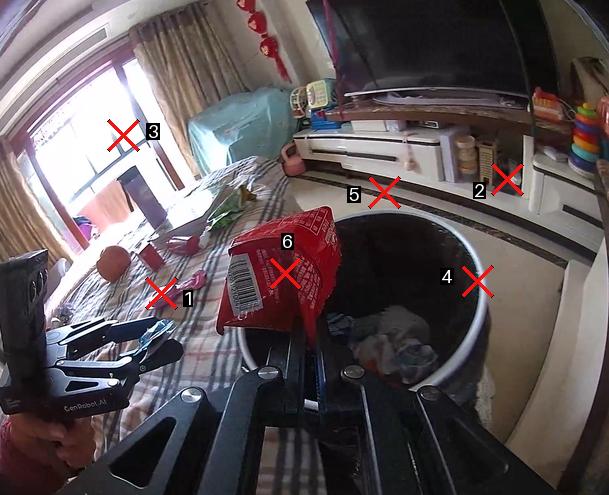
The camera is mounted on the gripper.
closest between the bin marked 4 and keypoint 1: bin marked 4
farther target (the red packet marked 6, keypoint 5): keypoint 5
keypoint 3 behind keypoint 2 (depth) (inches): 83.0
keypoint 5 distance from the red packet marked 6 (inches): 50.0
